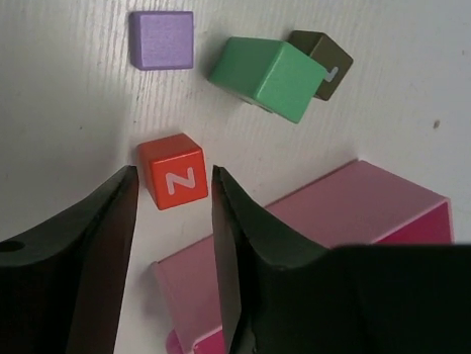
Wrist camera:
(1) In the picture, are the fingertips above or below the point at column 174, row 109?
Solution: below
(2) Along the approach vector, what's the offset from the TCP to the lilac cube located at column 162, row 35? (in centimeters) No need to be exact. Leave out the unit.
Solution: 8
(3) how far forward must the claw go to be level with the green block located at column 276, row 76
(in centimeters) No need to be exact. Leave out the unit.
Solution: 5
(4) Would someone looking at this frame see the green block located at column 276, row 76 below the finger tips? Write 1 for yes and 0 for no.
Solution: 0
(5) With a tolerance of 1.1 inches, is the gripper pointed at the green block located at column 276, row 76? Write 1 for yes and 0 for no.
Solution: 0
